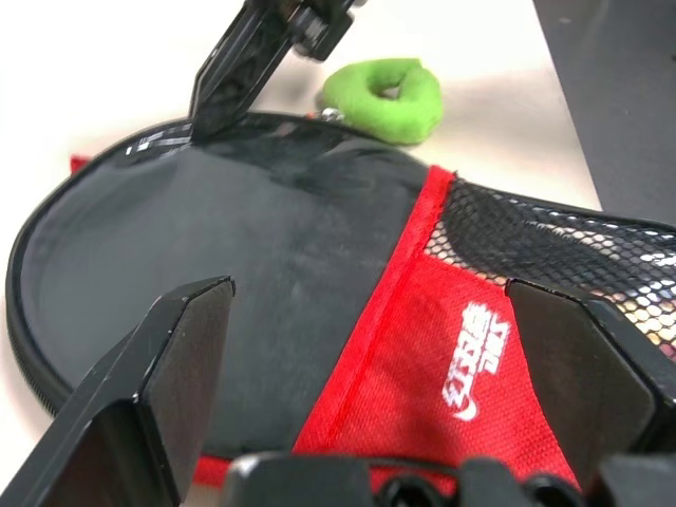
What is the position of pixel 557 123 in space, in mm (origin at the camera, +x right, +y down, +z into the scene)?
(127, -78, 239)

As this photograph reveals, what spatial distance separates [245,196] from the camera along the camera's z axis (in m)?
0.19

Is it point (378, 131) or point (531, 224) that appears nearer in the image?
point (531, 224)

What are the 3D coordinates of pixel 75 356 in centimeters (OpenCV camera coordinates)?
(-8.8, 3.4, 13.9)

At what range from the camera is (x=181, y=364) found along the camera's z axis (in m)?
0.07

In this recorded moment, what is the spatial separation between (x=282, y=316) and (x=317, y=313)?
13mm

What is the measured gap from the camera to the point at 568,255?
6.34 inches

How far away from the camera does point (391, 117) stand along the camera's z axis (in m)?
0.22

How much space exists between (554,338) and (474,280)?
66 mm

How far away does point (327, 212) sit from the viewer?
18.3cm

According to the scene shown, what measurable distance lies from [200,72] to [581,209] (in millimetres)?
189

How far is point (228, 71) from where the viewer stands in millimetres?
200

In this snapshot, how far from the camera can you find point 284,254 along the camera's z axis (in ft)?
0.56

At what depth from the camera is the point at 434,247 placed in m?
0.17

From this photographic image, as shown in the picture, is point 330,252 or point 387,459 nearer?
point 387,459

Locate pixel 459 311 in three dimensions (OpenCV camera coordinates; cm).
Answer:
(4.2, 1.9, 14.3)

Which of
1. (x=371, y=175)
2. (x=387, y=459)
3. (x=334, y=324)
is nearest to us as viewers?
(x=387, y=459)

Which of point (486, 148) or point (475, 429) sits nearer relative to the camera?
point (475, 429)

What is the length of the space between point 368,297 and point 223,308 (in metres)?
0.07

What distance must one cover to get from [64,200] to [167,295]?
14.2 cm

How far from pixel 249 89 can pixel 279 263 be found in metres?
0.10

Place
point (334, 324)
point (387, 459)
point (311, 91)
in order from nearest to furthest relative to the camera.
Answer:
point (387, 459) → point (334, 324) → point (311, 91)

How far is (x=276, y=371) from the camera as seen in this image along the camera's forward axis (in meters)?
0.14
